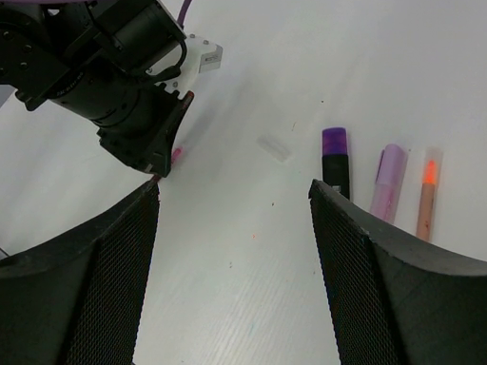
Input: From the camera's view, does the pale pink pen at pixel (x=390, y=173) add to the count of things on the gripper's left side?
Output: no
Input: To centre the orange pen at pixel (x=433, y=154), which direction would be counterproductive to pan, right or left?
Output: left
